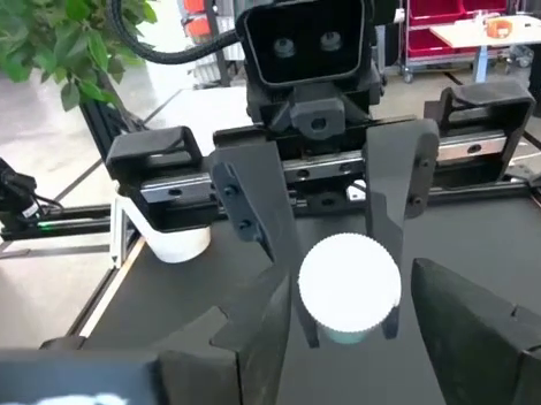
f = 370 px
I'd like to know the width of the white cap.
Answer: Somewhere near 1.1in.
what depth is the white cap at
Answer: Looks like 4.0in.
